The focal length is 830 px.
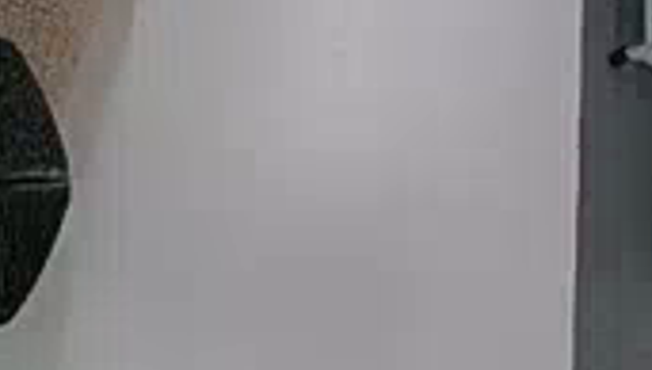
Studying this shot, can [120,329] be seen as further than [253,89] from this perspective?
No

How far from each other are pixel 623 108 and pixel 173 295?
1.79 m

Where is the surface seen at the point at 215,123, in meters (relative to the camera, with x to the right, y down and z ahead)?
(-0.034, -0.019, 0.255)

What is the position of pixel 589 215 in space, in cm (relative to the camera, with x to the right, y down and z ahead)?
(54.8, 6.3, 171.2)

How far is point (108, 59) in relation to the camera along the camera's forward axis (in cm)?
23.9

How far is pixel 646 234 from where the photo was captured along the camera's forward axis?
5.966 ft

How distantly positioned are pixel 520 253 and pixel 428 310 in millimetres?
55

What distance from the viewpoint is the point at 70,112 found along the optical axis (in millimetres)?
229

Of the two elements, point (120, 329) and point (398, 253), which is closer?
point (120, 329)

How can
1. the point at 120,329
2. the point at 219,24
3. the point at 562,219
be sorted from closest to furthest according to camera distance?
the point at 120,329 < the point at 219,24 < the point at 562,219

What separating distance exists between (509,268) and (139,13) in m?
0.17

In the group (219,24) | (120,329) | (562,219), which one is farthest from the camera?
(562,219)

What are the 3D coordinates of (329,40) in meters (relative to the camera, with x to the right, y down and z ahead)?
(0.001, -0.051, 0.290)

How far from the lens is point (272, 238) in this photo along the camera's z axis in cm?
25.9

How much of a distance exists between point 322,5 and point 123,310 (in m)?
0.13

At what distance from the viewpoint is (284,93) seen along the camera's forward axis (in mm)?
273

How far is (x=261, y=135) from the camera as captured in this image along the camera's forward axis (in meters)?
0.26

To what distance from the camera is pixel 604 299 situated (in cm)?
168.2

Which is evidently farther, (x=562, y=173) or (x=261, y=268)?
(x=562, y=173)

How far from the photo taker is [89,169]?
9.00 inches

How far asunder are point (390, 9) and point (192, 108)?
0.10 metres

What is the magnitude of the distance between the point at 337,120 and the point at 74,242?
0.10 m

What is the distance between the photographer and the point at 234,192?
0.25 metres
